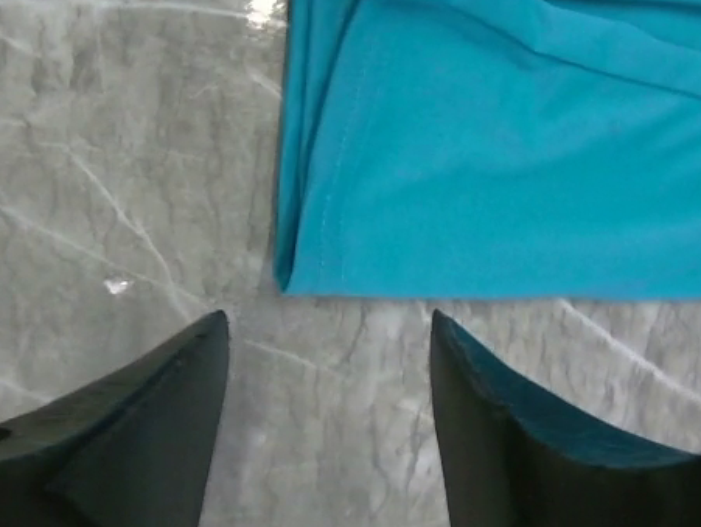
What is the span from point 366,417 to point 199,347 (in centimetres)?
13.8

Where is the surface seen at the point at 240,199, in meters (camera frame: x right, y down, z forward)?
(-0.038, -0.022, 0.208)

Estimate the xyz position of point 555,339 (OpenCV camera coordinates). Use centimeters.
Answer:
(9.2, 3.4, 27.4)

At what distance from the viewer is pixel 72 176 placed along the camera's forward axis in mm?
188

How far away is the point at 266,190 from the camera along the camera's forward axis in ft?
0.692

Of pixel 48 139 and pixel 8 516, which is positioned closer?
pixel 8 516

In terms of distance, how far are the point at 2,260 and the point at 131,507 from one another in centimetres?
13.0

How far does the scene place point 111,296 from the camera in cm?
20.1

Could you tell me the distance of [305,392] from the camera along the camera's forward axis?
236 millimetres

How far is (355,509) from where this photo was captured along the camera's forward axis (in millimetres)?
259

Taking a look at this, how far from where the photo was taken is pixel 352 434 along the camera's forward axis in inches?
9.78

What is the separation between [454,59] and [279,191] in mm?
79

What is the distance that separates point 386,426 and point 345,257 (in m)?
0.080

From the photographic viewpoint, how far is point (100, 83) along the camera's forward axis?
18.4 centimetres

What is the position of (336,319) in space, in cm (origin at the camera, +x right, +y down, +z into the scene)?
(-0.5, 2.1, 23.3)

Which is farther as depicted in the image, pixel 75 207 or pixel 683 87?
pixel 683 87

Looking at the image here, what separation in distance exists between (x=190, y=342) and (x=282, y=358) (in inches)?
4.28

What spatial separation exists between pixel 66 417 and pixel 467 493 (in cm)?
6.5

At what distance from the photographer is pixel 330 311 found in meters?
0.231

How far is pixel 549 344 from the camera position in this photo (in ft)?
0.897

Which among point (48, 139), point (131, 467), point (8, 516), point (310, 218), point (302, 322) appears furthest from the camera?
point (302, 322)

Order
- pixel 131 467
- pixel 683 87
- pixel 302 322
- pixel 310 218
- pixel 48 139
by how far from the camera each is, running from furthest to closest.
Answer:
1. pixel 683 87
2. pixel 302 322
3. pixel 310 218
4. pixel 48 139
5. pixel 131 467

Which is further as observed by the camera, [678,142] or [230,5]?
[678,142]
